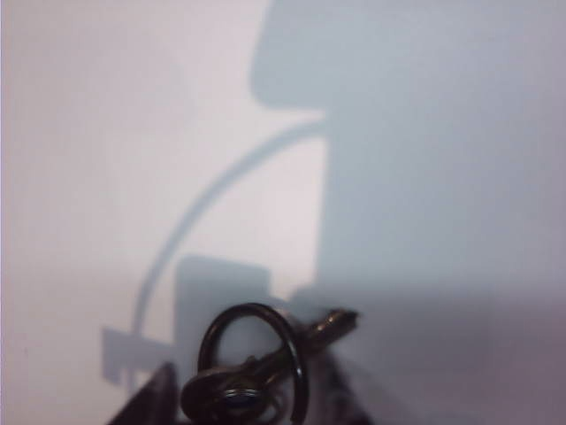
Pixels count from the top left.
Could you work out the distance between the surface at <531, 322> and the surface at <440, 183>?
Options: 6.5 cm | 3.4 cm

3.4 cm

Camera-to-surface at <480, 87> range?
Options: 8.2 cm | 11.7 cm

8.2 cm

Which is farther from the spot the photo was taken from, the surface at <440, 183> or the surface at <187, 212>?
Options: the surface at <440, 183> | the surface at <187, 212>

the surface at <187, 212>

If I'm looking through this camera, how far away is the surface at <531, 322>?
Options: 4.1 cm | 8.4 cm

8.4 cm

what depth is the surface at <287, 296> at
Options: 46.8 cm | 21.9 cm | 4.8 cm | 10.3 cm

10.3 cm

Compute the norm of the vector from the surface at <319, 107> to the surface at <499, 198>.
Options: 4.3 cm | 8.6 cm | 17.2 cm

4.3 cm

